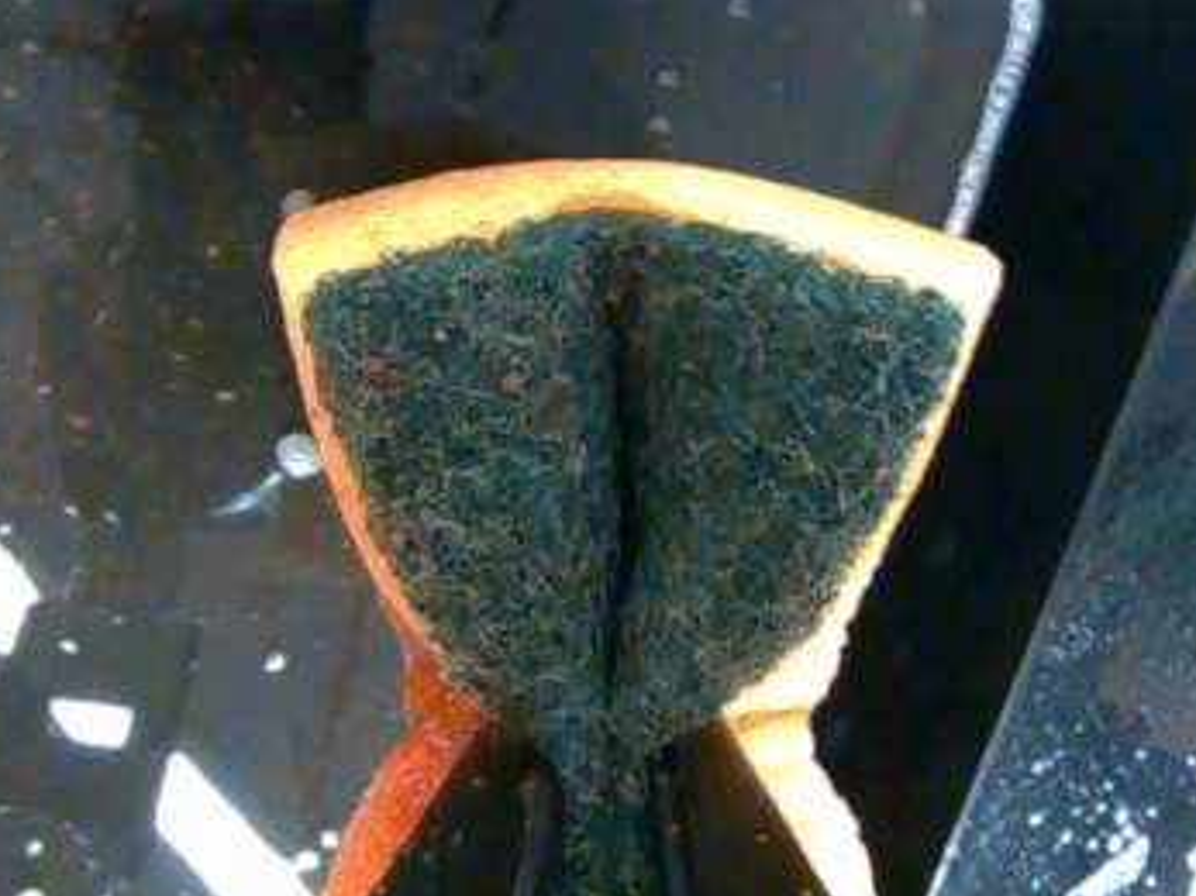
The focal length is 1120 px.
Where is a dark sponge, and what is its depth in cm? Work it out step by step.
Position in the image: (632, 391)
Edge pixels: (321, 389), (797, 646)
Apparent size = √((797 - 321)² + (646 - 389)²) = 541 px
Real size ≈ 4.1 cm
Distance = focal length · real size / apparent size = 1120 · 4.1 / 541 = 8.5 cm
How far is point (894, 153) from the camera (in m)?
0.169
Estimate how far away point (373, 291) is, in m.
0.083
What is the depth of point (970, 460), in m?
0.167
